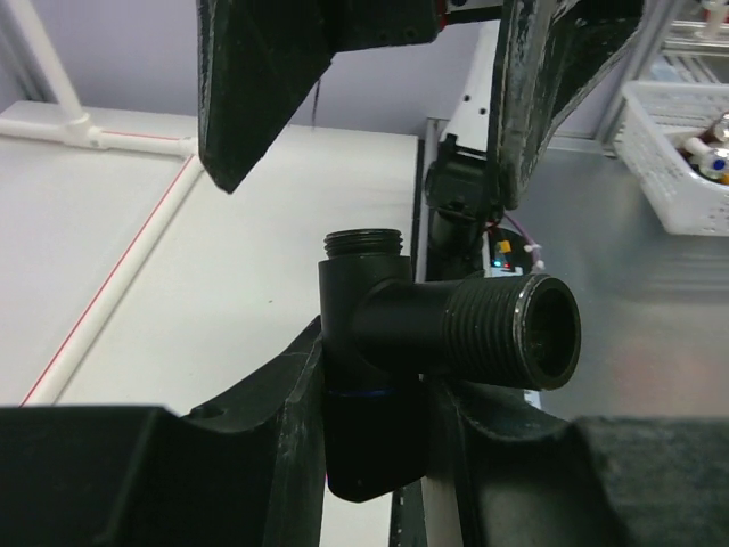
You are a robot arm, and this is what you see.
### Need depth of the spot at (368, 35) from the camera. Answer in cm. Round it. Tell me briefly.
Relative to the camera, the spot at (368, 35) sits at a depth of 15 centimeters.

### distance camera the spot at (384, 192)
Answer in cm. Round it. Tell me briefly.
The estimated depth of the spot at (384, 192) from the camera is 65 centimeters.

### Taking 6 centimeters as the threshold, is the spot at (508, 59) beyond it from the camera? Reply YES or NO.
YES

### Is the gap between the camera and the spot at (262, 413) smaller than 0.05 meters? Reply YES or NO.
NO

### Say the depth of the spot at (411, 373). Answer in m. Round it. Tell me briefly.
The range from the camera to the spot at (411, 373) is 0.10 meters.

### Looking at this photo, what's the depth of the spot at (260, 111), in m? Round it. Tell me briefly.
Relative to the camera, the spot at (260, 111) sits at a depth of 0.13 meters.

